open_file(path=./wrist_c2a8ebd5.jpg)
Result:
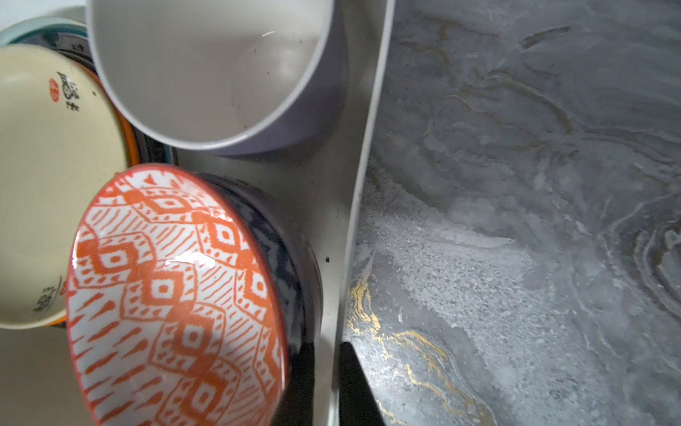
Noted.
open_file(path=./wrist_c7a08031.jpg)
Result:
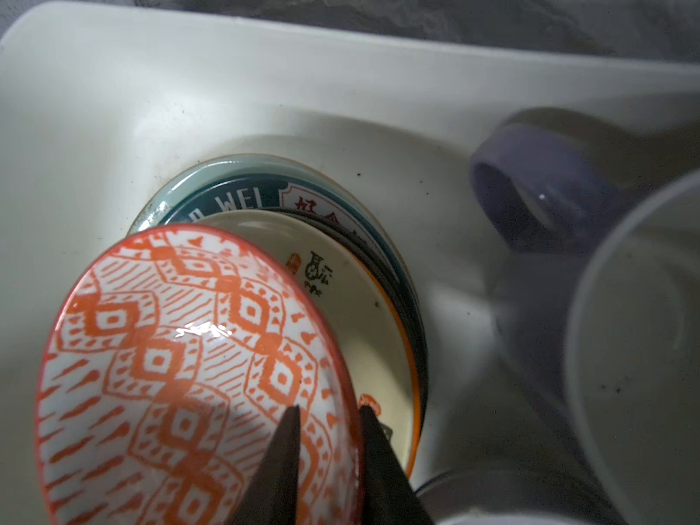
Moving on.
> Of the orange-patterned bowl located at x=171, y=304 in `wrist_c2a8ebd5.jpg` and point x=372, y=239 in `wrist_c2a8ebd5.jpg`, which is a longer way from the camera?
point x=372, y=239 in `wrist_c2a8ebd5.jpg`
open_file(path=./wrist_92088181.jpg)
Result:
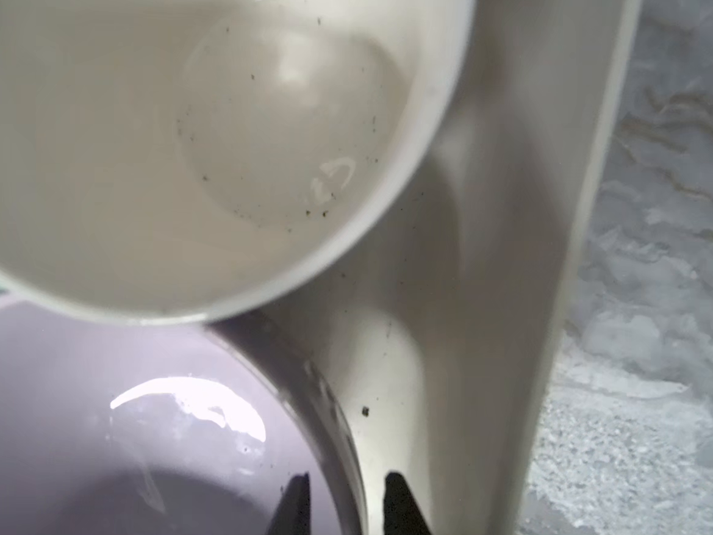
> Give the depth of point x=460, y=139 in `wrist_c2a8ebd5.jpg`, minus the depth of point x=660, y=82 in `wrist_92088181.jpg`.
1.0 inches
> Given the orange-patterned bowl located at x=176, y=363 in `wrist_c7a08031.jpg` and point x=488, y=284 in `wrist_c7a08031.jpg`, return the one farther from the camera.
point x=488, y=284 in `wrist_c7a08031.jpg`
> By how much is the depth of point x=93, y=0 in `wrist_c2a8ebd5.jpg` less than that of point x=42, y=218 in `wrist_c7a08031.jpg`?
3.1 inches
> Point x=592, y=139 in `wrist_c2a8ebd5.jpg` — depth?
5.9 inches
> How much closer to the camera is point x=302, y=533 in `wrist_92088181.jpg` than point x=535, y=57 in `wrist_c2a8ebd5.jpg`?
2.8 inches
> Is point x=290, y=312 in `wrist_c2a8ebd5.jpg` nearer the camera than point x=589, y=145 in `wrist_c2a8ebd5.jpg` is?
yes
